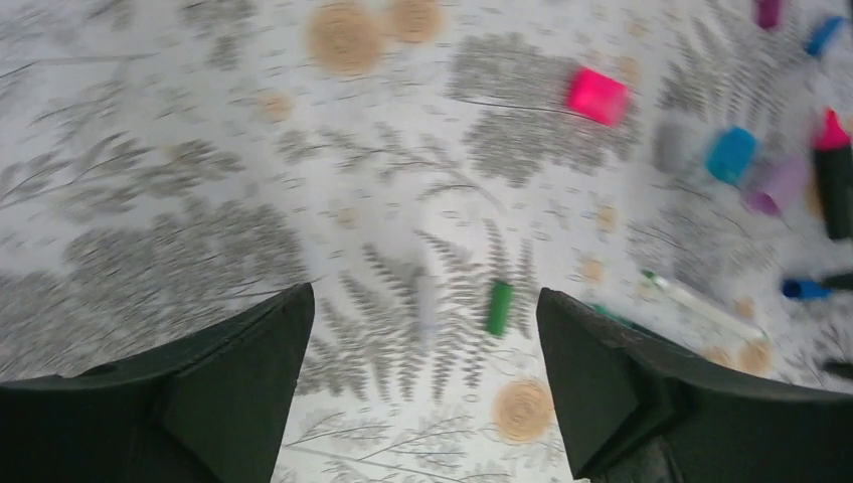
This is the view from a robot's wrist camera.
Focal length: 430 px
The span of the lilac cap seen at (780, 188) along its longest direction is 0.045 metres.
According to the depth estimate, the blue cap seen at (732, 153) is 0.285 metres from the camera.
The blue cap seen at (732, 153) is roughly 0.026 metres across.
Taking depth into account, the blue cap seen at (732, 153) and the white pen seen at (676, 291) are 0.099 metres apart.
